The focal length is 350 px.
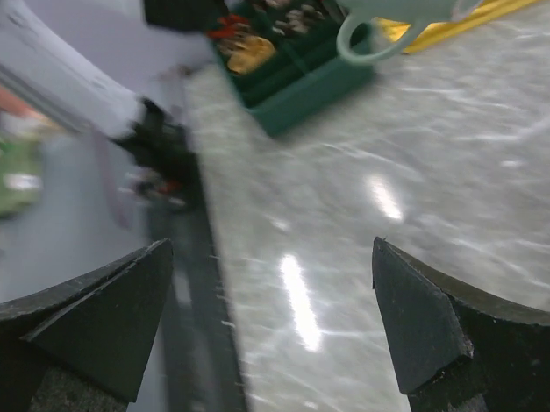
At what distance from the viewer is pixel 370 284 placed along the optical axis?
0.429m

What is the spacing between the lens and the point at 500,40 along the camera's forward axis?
1.672 feet

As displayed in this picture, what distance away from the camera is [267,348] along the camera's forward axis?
0.443 m

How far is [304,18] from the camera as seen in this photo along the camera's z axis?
601mm

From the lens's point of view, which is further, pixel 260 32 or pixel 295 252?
pixel 260 32

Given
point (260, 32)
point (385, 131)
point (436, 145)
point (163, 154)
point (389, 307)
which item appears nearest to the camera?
point (389, 307)

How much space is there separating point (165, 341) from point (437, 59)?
1.972ft

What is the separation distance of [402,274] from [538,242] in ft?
1.227

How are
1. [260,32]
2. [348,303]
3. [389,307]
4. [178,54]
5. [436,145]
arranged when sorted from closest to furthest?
1. [389,307]
2. [348,303]
3. [436,145]
4. [260,32]
5. [178,54]

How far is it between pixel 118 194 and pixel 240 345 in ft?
1.328

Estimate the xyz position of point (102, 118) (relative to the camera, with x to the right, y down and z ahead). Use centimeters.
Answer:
(-24.3, -12.3, 48.5)

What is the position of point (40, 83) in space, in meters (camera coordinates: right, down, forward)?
(-0.289, -0.151, 0.426)

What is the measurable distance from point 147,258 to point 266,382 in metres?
0.365

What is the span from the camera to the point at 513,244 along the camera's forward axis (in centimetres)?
38.7

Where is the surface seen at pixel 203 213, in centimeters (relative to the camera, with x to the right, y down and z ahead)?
(-12.0, 1.3, 57.9)

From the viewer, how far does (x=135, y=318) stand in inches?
4.45

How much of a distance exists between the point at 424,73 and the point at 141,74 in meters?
0.607

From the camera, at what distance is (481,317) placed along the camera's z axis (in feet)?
0.218

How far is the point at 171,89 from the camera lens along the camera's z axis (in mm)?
770

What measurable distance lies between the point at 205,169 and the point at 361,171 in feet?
0.920

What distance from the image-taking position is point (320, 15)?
592 millimetres

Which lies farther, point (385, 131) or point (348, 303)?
point (385, 131)

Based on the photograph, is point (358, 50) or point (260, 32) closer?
point (358, 50)
